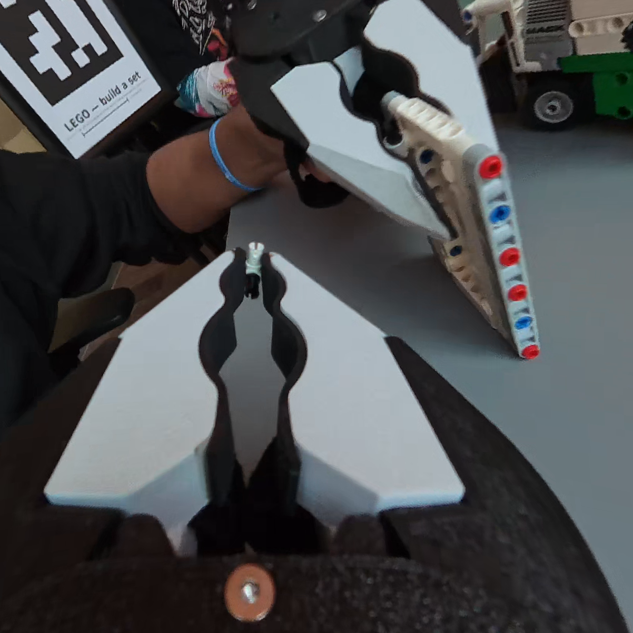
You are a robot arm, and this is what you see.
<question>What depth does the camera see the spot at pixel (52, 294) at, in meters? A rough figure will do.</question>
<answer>0.37 meters.</answer>
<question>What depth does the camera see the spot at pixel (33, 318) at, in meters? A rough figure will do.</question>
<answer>0.35 meters.</answer>
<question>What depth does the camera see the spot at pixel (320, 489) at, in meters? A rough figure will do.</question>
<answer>0.07 meters.</answer>
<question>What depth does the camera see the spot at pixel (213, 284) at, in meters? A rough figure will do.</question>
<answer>0.11 meters.</answer>
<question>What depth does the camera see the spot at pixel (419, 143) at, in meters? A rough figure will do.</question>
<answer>0.15 meters.</answer>
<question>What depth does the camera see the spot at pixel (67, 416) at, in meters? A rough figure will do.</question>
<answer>0.07 meters.</answer>
